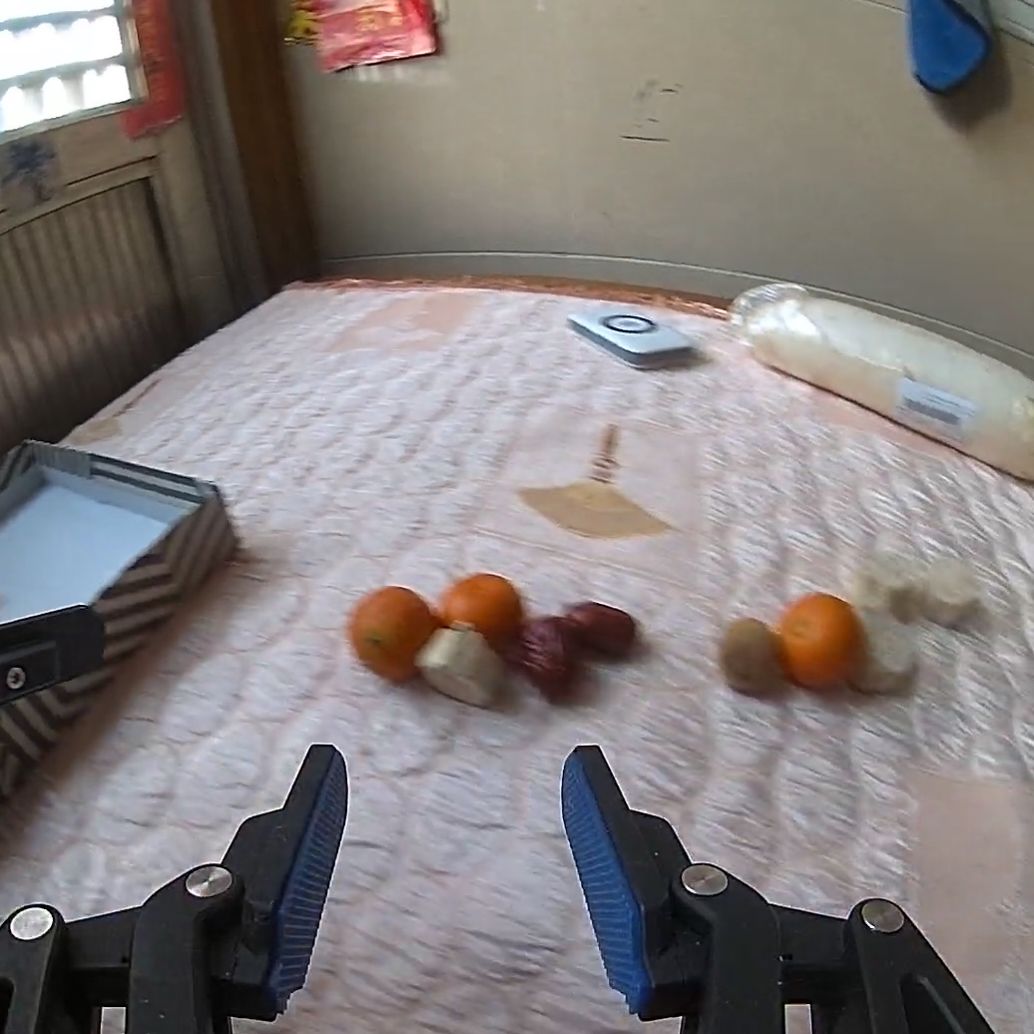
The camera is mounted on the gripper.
### Suppose the white chunk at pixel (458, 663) and the small orange at pixel (818, 631) swapped spots. In the image, which side of the small orange at pixel (818, 631) would the white chunk then be on: left or right?
A: right B: left
A

### If the white chunk and the small orange at pixel (818, 631) swapped places, would the white chunk end up farther left in the picture?
A: no B: yes
A

